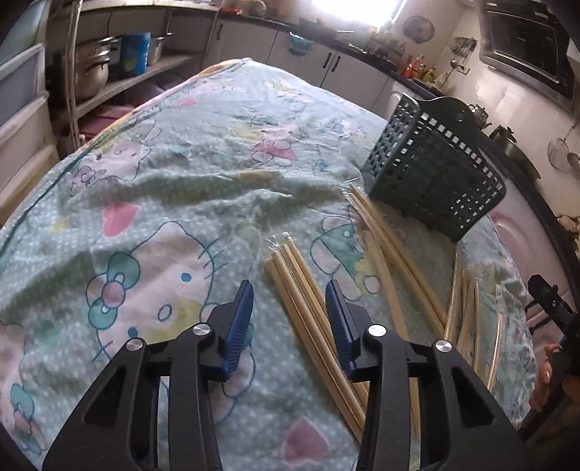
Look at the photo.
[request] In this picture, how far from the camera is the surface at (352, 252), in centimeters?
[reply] ~18.6 centimeters
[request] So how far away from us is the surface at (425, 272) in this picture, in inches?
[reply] ~8.1 inches
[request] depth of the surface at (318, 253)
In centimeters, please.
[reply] ~17.3 centimeters
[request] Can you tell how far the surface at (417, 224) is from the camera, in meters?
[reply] ~0.258 meters
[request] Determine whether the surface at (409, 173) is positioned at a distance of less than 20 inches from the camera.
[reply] yes
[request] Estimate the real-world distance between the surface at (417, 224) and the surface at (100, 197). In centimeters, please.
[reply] ~33.2 centimeters
